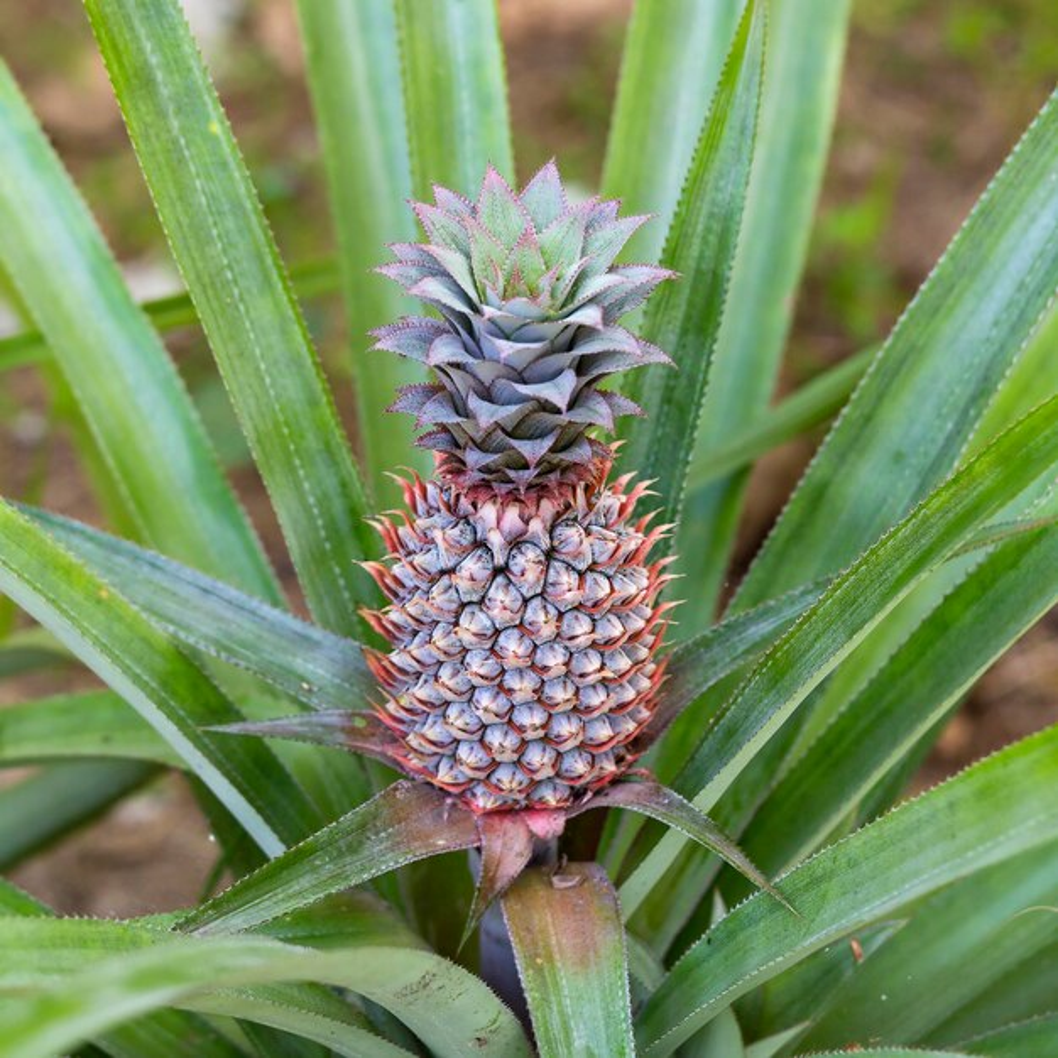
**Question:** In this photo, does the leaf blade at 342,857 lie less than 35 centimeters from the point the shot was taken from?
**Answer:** no

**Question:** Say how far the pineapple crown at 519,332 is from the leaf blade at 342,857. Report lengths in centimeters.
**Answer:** 17

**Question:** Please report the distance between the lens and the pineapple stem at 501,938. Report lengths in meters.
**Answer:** 0.72

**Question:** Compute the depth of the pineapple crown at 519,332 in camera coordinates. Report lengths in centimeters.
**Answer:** 63

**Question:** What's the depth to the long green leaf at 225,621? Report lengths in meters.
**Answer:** 0.69

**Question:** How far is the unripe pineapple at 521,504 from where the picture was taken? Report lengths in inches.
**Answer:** 25

